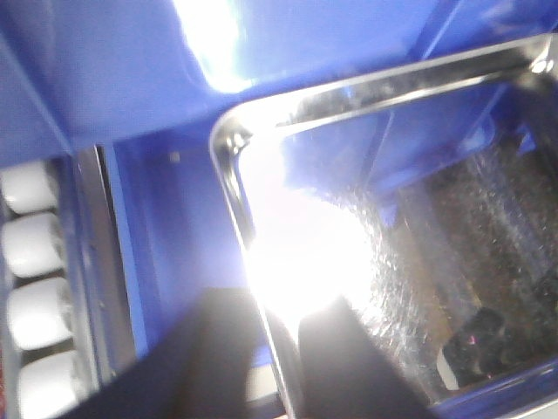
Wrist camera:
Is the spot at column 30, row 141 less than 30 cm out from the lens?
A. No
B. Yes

B

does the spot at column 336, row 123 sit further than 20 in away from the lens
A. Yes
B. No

B

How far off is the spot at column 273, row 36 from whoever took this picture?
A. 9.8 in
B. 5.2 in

A

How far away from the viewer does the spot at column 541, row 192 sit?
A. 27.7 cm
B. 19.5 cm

A

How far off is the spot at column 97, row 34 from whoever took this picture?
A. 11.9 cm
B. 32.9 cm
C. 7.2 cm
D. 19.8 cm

D

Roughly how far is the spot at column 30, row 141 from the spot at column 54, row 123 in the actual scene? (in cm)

1.7 cm

